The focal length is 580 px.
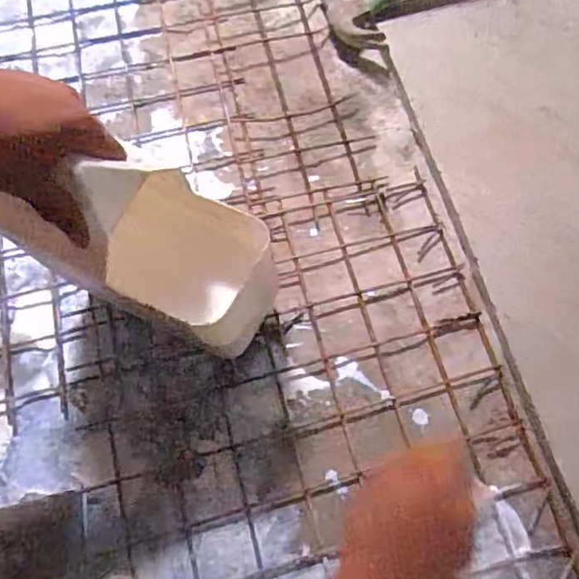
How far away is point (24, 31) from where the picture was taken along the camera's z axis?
777 mm

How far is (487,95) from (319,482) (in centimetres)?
49.2

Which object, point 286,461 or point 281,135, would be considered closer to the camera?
point 286,461

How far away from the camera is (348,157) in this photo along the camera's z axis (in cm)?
67.4

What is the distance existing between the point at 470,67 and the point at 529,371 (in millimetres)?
387

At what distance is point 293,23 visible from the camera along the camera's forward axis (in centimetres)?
74.9

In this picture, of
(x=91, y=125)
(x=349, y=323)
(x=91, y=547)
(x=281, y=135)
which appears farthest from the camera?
(x=281, y=135)

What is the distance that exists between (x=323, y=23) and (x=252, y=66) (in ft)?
0.384

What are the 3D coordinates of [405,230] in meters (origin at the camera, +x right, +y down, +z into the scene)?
(0.133, -0.068, 0.643)

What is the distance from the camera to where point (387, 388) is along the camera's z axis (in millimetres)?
586

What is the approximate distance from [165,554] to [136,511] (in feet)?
0.154

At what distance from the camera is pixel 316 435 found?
573 mm

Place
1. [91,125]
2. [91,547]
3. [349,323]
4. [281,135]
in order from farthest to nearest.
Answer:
[281,135] → [349,323] → [91,547] → [91,125]

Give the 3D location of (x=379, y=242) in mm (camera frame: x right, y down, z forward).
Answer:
(102, -54, 639)

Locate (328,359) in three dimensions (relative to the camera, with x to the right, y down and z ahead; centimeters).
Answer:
(4.1, 7.0, 59.6)

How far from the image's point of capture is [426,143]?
0.662 metres

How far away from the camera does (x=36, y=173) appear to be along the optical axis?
0.352m

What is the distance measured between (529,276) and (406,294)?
0.133m

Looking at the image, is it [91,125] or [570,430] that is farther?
[570,430]

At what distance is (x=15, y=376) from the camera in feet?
2.015

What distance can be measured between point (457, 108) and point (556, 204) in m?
0.168

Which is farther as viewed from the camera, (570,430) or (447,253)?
(447,253)

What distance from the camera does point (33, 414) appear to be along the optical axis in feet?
1.979
